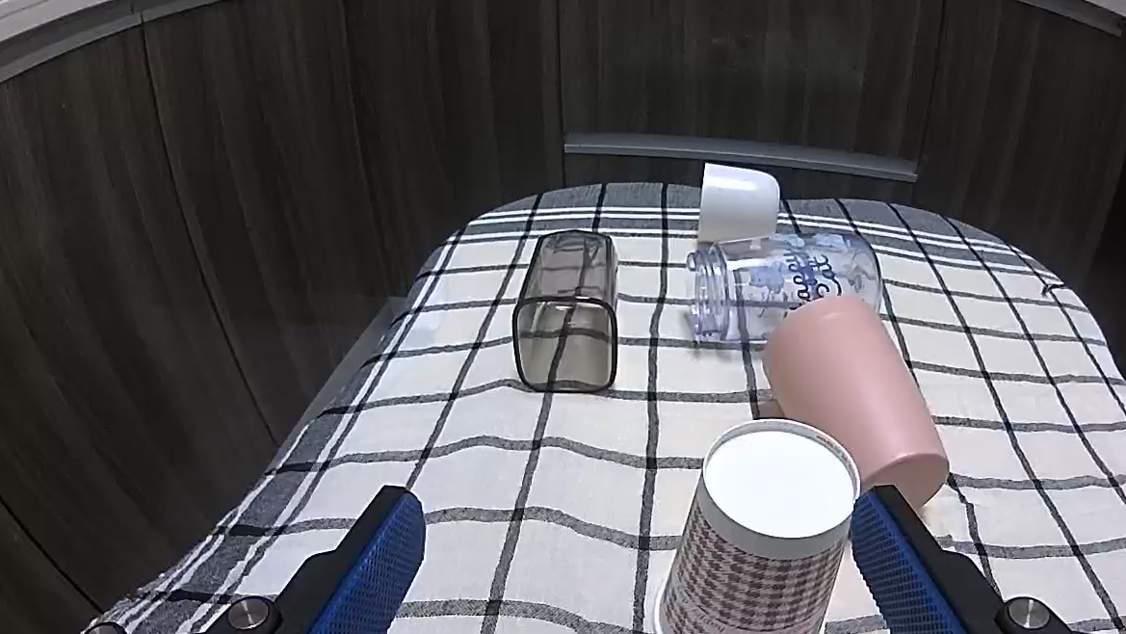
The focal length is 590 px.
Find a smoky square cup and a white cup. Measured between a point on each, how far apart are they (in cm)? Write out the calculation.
Smoky square cup: pixel (568, 310), depth ≈ 32.0 cm
White cup: pixel (737, 204), depth ≈ 46.8 cm
Difference in the image plane ≈ 14.9 cm
Depth difference = 46.8 − 32.0 = 14.8 cm
Total distance = √(difference in the image plane² + depth difference²) = √(14.9² + 14.8²) = 21.0 cm
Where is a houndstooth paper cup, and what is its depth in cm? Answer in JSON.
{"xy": [756, 561], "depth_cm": 17.0}
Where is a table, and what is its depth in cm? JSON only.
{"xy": [1079, 450], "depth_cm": 30.3}
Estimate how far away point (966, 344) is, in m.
0.40
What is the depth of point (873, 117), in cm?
85.1
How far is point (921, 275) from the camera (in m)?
0.48
